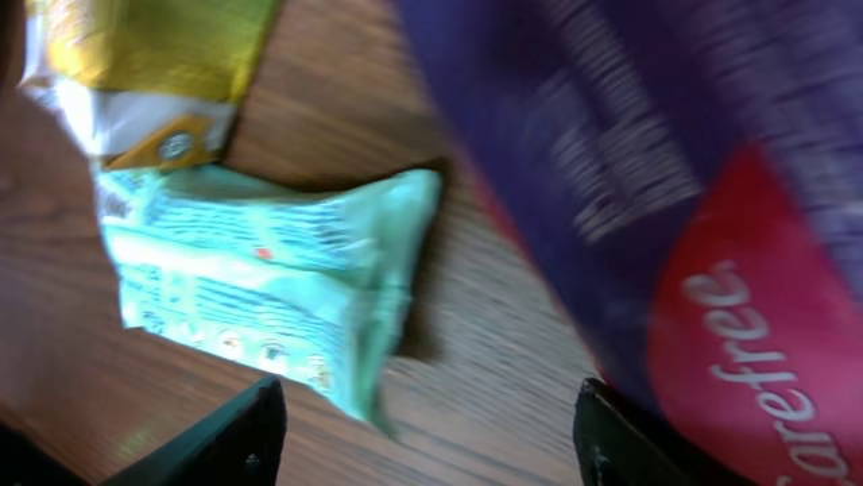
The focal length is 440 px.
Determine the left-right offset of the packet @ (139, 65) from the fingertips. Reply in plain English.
Centering the tool tip on the packet @ (139, 65) calls for a sideways translation of 7.1 cm to the left.

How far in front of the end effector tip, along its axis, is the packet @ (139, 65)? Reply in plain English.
Along where the gripper points, the separation between its tips and the packet @ (139, 65) is 4.2 cm.

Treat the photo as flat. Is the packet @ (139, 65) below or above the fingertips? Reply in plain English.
In the photo, the packet @ (139, 65) is above the fingertips.

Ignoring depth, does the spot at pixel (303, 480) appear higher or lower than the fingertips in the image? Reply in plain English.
The spot at pixel (303, 480) is lower in the image.

